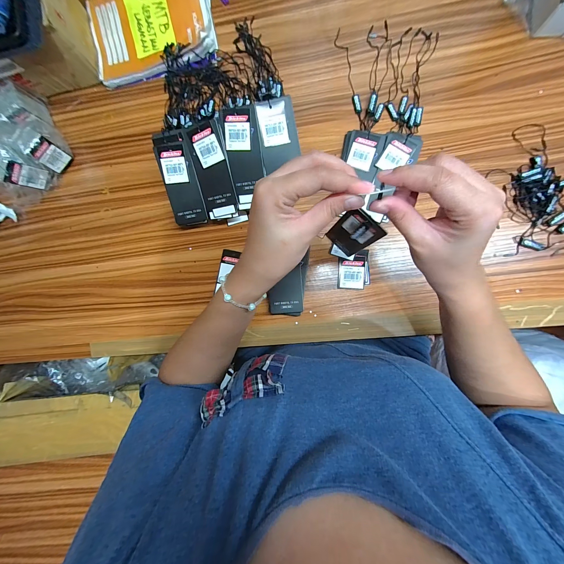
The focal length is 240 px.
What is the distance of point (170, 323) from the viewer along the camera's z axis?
404 millimetres

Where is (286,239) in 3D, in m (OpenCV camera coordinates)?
(0.004, -0.033, 0.188)

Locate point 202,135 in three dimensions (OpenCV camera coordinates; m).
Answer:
(-0.107, -0.198, 0.330)

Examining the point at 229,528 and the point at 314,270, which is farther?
the point at 314,270

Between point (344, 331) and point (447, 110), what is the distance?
36.5 centimetres

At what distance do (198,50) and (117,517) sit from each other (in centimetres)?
58.4

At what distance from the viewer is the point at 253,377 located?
23.4 centimetres

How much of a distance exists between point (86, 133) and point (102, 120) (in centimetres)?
3.9

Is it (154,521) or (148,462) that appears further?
(148,462)

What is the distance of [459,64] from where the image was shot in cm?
36.7

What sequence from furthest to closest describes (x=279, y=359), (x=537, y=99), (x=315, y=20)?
1. (x=315, y=20)
2. (x=537, y=99)
3. (x=279, y=359)

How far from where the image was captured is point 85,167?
434 millimetres

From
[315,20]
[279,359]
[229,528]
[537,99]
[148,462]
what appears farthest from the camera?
[315,20]

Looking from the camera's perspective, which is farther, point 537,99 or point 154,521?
point 537,99

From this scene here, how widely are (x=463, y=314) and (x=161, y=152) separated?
41.5 cm

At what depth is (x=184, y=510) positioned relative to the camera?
15.2 centimetres

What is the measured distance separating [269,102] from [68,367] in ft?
1.97

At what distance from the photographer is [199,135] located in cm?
33.1

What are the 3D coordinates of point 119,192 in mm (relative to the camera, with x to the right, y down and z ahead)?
(-280, -154, 421)

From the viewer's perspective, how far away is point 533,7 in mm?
354

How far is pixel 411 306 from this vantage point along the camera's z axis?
0.36 m

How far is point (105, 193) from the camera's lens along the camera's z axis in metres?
0.42

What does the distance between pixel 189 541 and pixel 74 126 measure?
2.002 feet
